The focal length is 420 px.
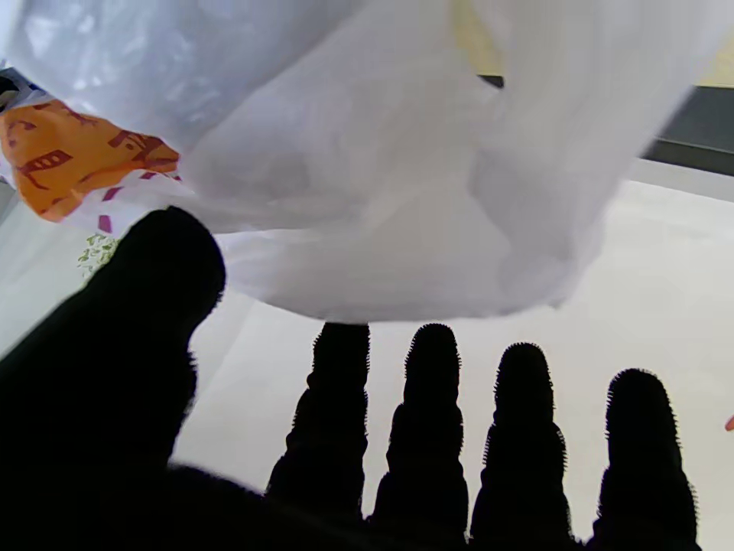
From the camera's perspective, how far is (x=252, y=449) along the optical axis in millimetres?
403

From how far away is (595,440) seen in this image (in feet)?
1.026

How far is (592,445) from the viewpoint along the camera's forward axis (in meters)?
0.312

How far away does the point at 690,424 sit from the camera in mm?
298

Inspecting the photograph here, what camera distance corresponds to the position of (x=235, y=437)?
413 mm
